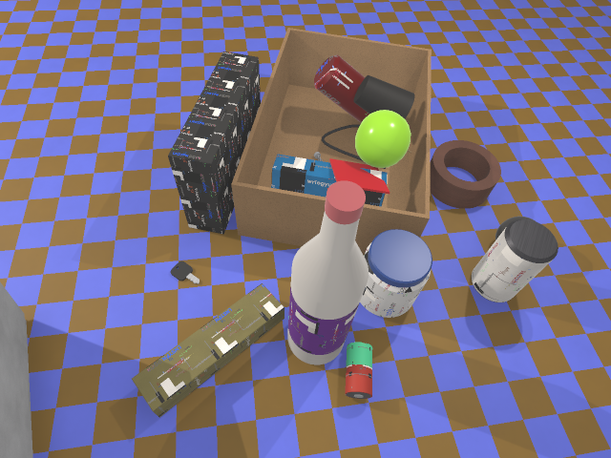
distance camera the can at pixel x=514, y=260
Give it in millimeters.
Somewhere near 534mm.
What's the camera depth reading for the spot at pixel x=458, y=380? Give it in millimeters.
552mm from the camera.
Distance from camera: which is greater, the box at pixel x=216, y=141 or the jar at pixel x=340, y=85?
The jar, it's more distant.
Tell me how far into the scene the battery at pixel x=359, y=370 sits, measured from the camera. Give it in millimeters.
Roughly 519mm from the viewpoint.
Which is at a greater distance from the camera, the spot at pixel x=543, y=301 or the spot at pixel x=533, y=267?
The spot at pixel x=543, y=301 sits farther back.
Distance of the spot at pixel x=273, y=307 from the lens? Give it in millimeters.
The camera is 555mm from the spot at pixel x=273, y=307.
